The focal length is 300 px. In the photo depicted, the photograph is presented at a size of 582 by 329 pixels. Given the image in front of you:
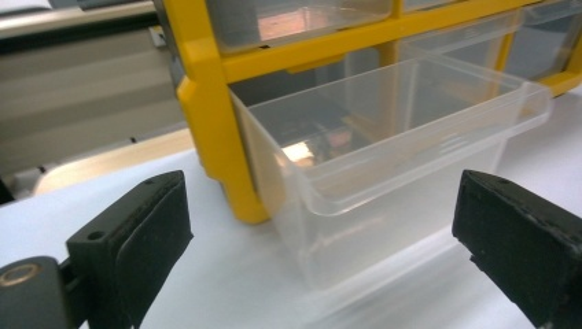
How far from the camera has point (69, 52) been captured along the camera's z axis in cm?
107.6

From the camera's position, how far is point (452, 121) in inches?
4.64

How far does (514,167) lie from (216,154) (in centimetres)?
23.5

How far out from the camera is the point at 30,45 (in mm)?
1030

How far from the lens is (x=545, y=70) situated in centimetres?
30.5

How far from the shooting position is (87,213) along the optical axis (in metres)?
0.25

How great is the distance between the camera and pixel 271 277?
186 mm

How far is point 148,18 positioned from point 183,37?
1.18 metres

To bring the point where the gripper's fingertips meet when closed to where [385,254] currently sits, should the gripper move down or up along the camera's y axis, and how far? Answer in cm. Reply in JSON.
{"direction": "down", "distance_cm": 4.8}

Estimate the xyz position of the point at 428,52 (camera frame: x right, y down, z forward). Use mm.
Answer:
(96, -78, 206)

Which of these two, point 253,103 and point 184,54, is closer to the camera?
point 184,54

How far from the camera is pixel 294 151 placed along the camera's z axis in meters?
0.21

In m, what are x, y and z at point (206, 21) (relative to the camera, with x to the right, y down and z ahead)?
(-0.039, -0.067, 0.138)

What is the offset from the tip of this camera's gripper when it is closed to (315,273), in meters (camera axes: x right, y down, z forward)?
(0.003, 0.052, 0.049)

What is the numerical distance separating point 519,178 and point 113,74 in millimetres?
1328

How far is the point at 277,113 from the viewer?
0.19 metres

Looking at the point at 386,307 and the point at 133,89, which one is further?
the point at 133,89

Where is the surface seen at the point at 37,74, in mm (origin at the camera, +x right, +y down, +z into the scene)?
(-928, -330, 1082)

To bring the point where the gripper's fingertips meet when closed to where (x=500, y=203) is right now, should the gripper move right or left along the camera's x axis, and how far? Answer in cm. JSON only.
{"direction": "right", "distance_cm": 4.4}

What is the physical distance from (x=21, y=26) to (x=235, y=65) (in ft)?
4.22

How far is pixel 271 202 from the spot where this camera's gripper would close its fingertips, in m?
0.08

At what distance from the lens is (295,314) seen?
166 millimetres

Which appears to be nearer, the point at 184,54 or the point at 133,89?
the point at 184,54

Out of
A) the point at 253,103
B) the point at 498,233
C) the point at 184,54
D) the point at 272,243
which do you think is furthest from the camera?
the point at 272,243

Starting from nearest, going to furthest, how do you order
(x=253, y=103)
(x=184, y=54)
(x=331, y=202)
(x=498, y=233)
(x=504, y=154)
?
1. (x=498, y=233)
2. (x=331, y=202)
3. (x=184, y=54)
4. (x=253, y=103)
5. (x=504, y=154)

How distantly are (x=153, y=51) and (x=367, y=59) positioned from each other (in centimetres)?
119.0
